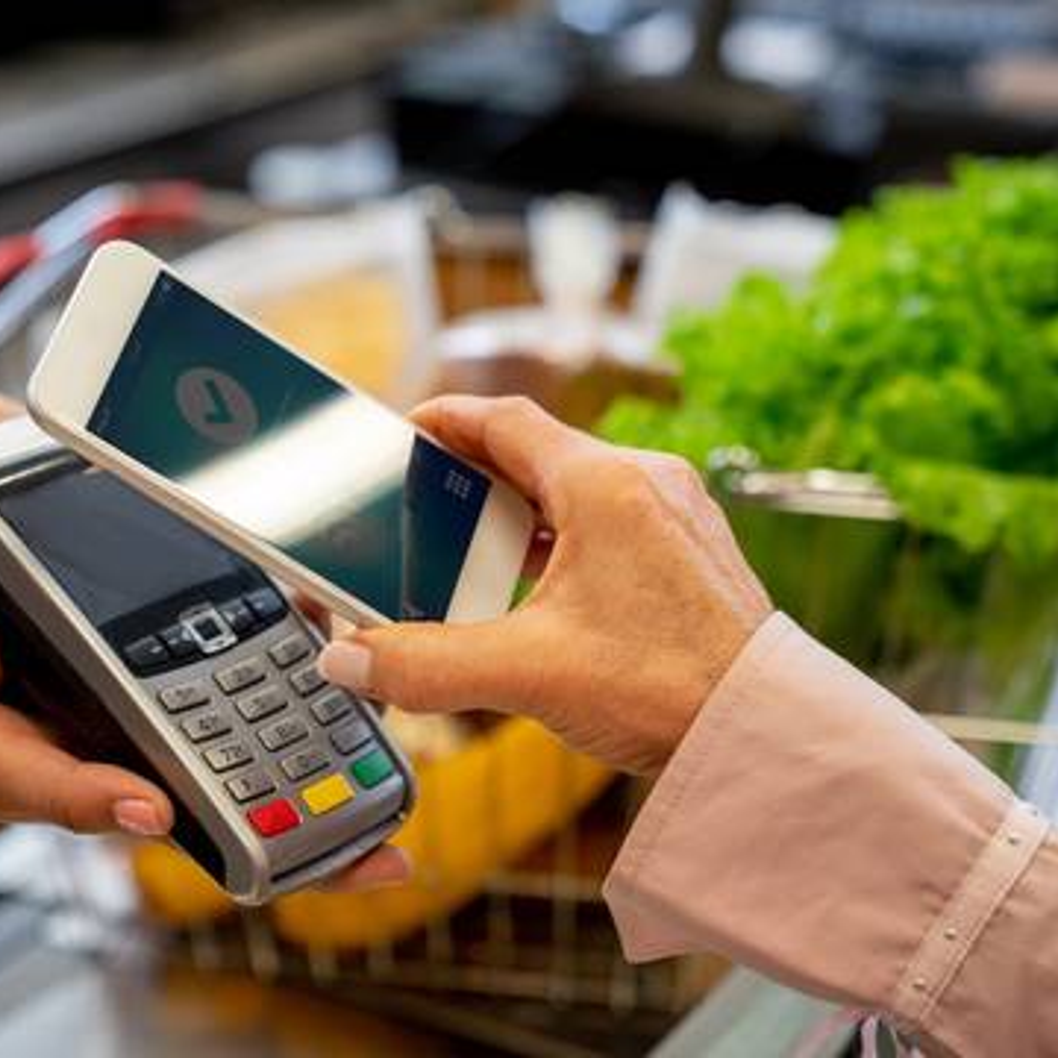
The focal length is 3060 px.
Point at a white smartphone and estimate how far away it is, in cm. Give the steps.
Location: (271, 454)
Edge pixels: (60, 324), (512, 589)
Apparent size = √((512 − 60)² + (589 − 324)²) = 524 px
True size ≈ 13.6 cm
Distance = focal length × true size ÷ apparent size = 3060 × 13.6 ÷ 524 = 79.4 cm
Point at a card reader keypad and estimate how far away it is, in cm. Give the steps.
Location: (274, 721)
Edge pixels: (216, 609), (339, 809)
Apparent size = √((339 − 216)² + (809 − 609)²) = 235 px
True size ≈ 6.2 cm
Distance = focal length × true size ÷ apparent size = 3060 × 6.2 ÷ 235 = 80.7 cm
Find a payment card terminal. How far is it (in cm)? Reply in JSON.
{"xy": [151, 653], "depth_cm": 80.1}
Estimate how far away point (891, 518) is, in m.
0.936
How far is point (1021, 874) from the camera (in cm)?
76.0
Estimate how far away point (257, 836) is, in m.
0.778
